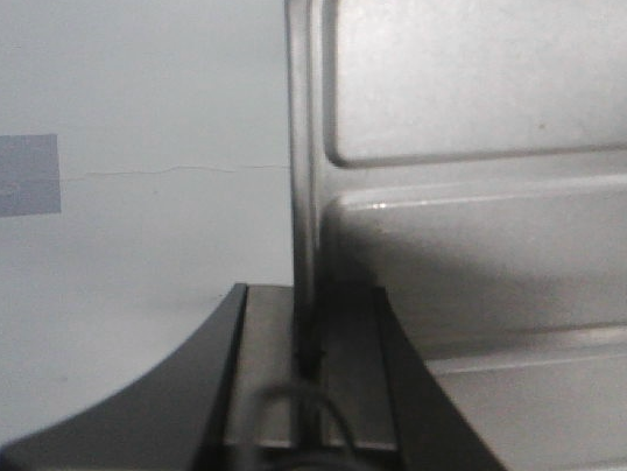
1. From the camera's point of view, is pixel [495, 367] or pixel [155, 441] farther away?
pixel [495, 367]
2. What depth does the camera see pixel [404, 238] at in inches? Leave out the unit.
4.6
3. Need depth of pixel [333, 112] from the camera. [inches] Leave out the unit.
4.2
